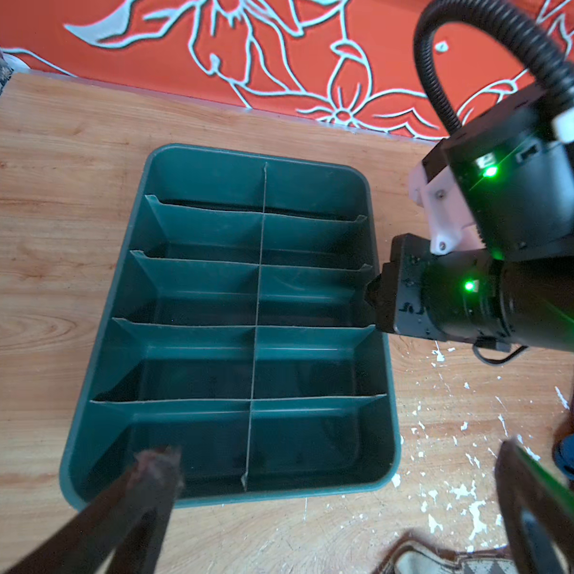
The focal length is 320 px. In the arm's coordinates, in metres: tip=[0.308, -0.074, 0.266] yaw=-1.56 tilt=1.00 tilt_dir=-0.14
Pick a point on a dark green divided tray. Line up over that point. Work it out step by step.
Dark green divided tray: pixel (239, 365)
Spot straight below the gripper: (267, 471)
Offset right in the image ~ -0.037 m
Offset up in the image ~ 0.091 m
Image right, in the arm's axes = (cos(yaw), sin(yaw)) = (cos(-1.56), sin(-1.56)) = (0.011, -1.000)
Image up, in the arm's axes = (-sin(yaw), cos(yaw)) = (1.000, 0.011)
Move = offset right * image right + offset up * image up = -0.037 * (0.011, -1.000) + 0.091 * (1.000, 0.011) = (0.091, 0.038) m
New position = tip + move = (0.308, -0.074) + (0.091, 0.038) = (0.399, -0.036) m
Distance to move = sqrt(0.091**2 + 0.038**2) = 0.099 m
Lined up already (within 0.02 m)? 0.099 >= 0.02, so no
